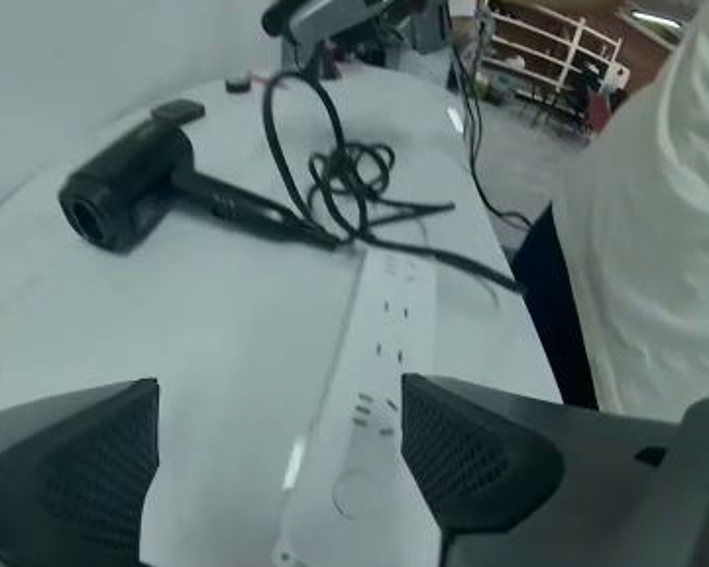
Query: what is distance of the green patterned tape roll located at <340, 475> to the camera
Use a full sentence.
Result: No green patterned tape roll in view, so I can't say.
Query: How far does the point at <295, 134> lie from the point of view of this shot? Use a full sentence.
Result: From the lens, the point at <295, 134> is about 35.8 cm away.
Query: Checking: how far is the strip located at <372, 414> from my camera right now? Use a full sentence.
Result: Along the camera's viewing axis, the strip located at <372, 414> is 15.9 cm out.
Query: How do the point at <460, 173> and the point at <319, 375> compare, which is closer to the camera? Use a full sentence.
Result: Between the point at <460, 173> and the point at <319, 375>, the lens is nearest to the point at <319, 375>.
